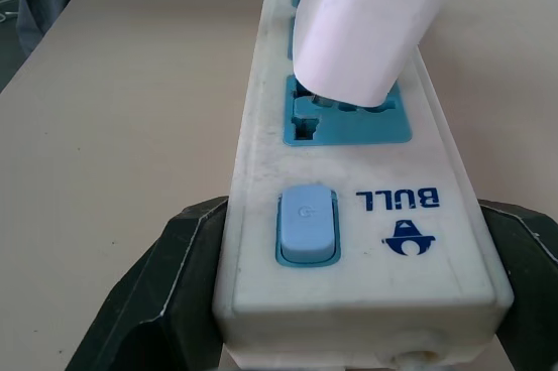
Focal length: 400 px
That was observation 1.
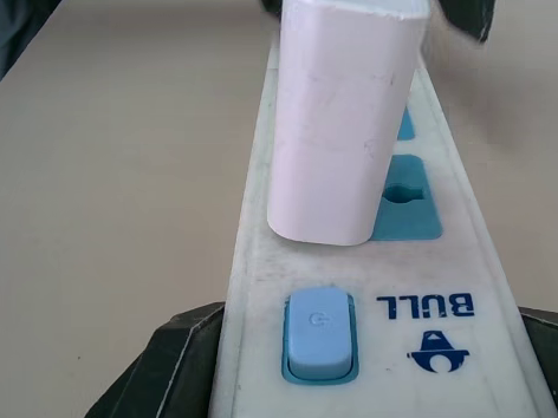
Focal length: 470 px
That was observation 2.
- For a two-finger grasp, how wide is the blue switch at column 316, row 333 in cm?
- 1.2 cm
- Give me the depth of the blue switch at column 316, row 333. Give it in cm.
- 8.0 cm
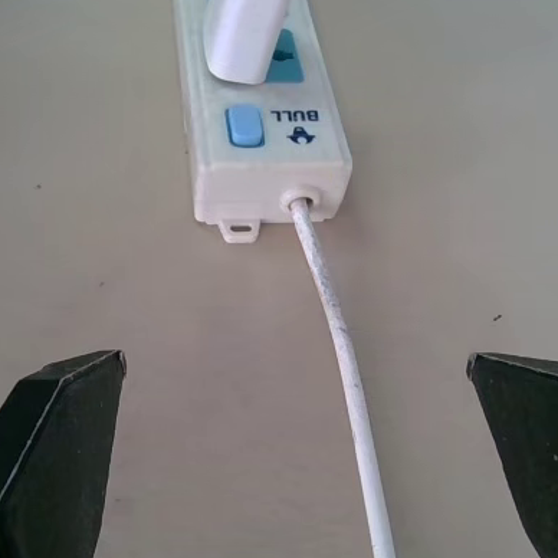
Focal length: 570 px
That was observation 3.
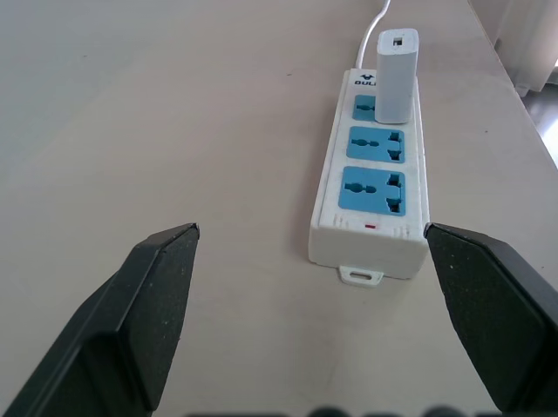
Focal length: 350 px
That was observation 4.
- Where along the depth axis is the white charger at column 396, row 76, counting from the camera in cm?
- 19.2 cm
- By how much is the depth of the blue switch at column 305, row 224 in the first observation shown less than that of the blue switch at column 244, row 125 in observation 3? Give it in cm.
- 12.5 cm
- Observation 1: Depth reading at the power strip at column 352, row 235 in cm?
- 8.0 cm
